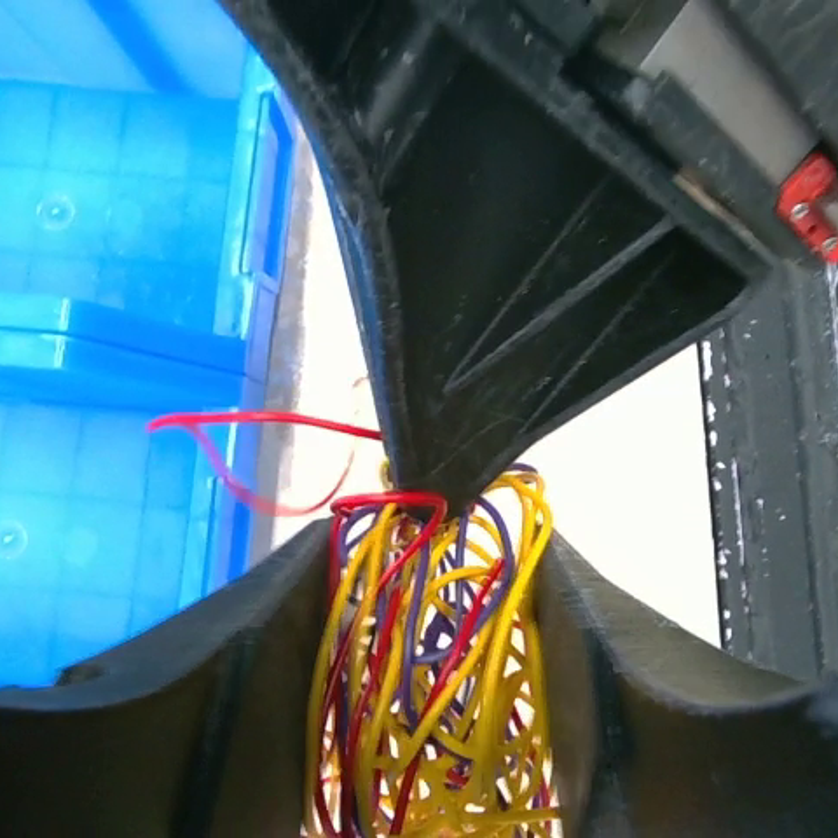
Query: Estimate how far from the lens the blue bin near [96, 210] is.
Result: Depth: 0.317 m.
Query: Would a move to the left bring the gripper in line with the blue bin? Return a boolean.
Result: True
